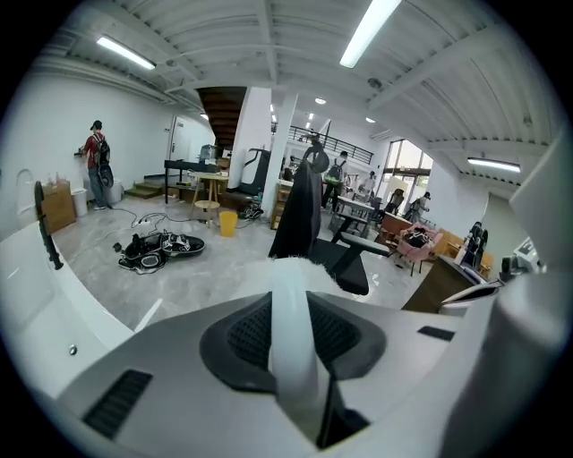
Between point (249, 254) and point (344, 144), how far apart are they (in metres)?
7.618

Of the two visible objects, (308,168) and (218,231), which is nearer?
(308,168)

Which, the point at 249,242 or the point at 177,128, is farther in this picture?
the point at 177,128

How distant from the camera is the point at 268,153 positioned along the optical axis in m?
2.611

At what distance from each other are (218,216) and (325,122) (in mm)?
6901

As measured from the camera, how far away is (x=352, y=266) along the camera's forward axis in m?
0.854

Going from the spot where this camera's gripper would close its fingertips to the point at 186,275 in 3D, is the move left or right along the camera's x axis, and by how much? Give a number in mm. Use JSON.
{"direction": "left", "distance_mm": 833}

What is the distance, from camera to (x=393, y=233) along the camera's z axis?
8.649ft

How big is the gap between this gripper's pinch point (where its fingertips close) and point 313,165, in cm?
73.3

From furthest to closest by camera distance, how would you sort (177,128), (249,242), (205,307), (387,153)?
(387,153)
(177,128)
(249,242)
(205,307)

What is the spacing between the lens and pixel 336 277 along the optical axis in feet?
2.148

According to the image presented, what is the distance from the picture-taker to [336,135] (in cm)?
617.5

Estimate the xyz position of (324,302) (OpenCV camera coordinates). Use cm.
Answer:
(2.5, 5.1, 8.2)

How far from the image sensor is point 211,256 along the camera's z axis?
49.14 inches

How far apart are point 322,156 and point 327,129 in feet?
23.847

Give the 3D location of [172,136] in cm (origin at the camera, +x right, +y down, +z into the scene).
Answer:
(-346.5, -275.6, 291.0)

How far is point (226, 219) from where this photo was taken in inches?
62.42

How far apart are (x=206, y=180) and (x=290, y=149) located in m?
5.760

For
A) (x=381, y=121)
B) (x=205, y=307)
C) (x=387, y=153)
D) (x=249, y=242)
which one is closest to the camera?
(x=205, y=307)

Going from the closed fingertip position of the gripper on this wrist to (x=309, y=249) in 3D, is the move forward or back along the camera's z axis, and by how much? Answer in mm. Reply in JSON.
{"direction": "forward", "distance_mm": 649}

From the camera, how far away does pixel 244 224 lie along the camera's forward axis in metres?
2.115

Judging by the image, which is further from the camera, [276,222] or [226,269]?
[276,222]

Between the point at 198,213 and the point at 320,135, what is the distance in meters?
7.240

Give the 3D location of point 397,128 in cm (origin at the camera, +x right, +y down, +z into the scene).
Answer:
(300.2, -266.5, 253.6)

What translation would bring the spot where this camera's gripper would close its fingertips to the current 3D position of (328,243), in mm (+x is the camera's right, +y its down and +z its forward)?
(343, 90, 1001)

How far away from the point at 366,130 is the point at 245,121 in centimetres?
664.0

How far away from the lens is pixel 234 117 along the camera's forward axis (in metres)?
2.806
